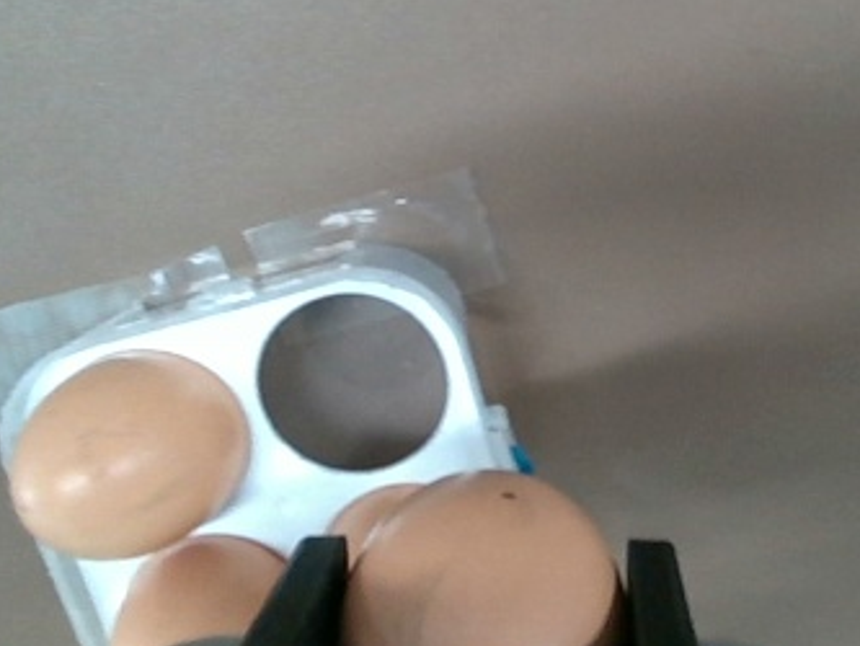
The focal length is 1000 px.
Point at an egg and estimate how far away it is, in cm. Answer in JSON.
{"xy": [133, 453], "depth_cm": 19.3}
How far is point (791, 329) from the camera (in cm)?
25.2
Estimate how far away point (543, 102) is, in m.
0.239
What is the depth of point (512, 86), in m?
0.238
